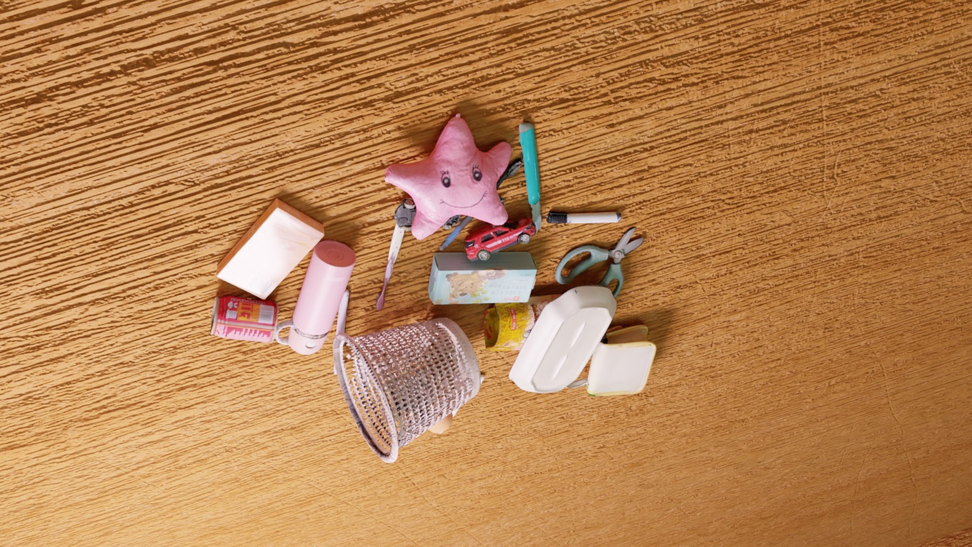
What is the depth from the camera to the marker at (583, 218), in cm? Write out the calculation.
Edges: (546, 217), (621, 217)
True size across the view ≈ 12.5 cm
Size in pixels = 621 - 546 = 75 px
Focal length ≈ 700 px
Depth = focal length · true size / size in pixels = 700 · 12.5 / 75 = 116.7 cm
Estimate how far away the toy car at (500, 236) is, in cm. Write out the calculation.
Edges: (465, 251), (533, 221)
True size across the view ≈ 11.9 cm
Size in pixels = √((533 - 465)² + (251 - 221)²) = 74 px
Depth = focal length · true size / size in pixels = 700 · 11.9 / 74 = 112.6 cm
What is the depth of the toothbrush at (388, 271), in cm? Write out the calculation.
Edges: (400, 226), (379, 309)
True size across the view ≈ 13.9 cm
Size in pixels = √((400 - 379)² + (309 - 226)²) = 86 px
Depth = focal length · true size / size in pixels = 700 · 13.9 / 86 = 113.1 cm
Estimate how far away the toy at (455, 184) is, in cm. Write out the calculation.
Edges: (385, 169), (505, 169)
True size across the view ≈ 17.2 cm
Size in pixels = 505 - 385 = 120 px
Depth = focal length · true size / size in pixels = 700 · 17.2 / 120 = 100.3 cm
